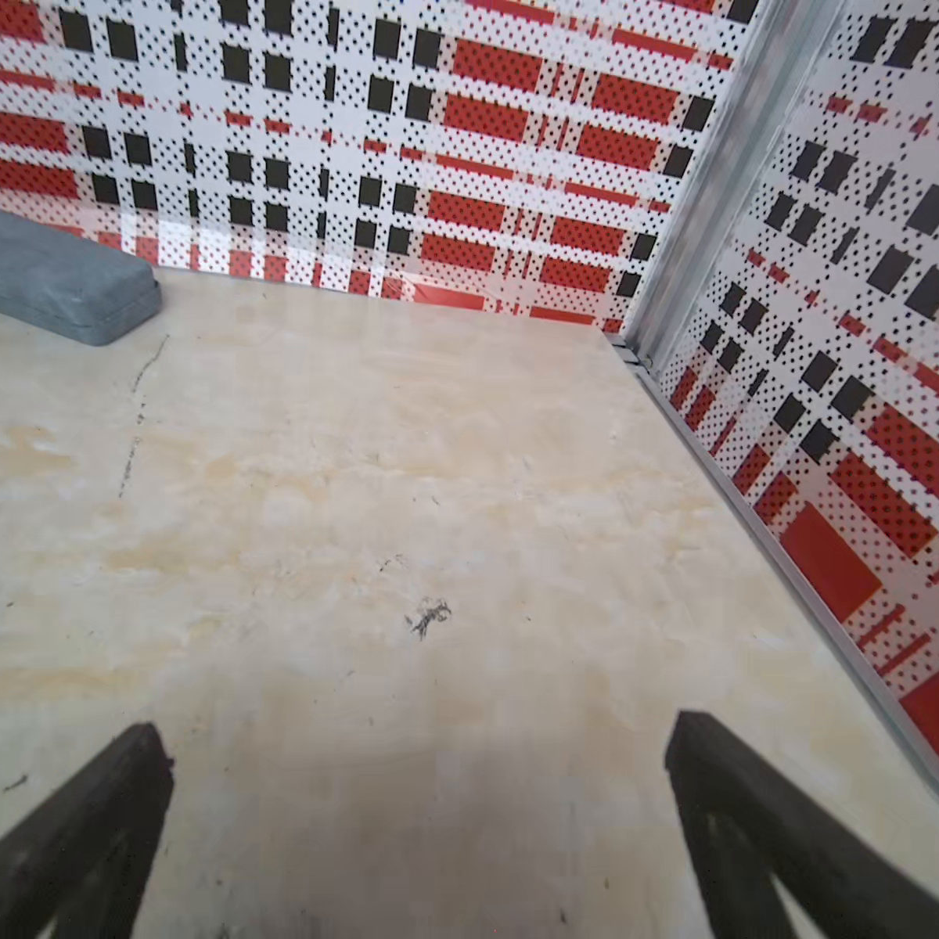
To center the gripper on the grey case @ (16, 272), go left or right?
Left
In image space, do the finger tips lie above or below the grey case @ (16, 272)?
Below
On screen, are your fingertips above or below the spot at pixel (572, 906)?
Above
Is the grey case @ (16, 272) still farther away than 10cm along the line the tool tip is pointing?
Yes
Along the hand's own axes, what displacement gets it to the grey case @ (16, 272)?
Left 24.6cm, then up 4.1cm, then forward 27.1cm
